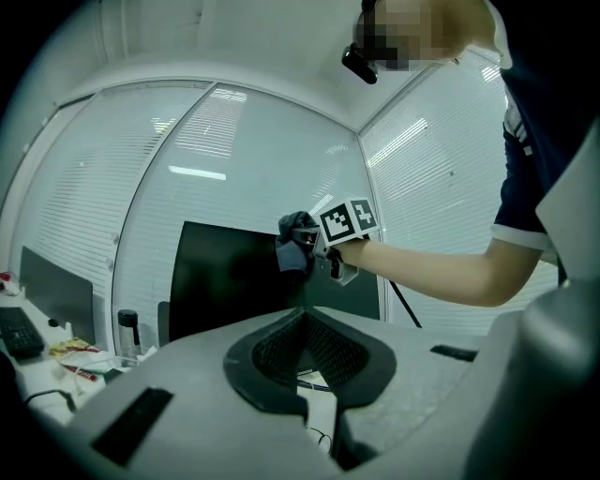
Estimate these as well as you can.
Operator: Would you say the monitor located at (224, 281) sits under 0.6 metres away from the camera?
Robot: yes
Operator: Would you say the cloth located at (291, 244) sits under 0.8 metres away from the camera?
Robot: yes
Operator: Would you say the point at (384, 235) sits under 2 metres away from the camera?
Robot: yes
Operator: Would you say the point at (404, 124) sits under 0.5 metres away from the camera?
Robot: no
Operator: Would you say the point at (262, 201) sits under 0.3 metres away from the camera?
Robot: no
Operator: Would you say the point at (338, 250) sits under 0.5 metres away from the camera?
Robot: yes
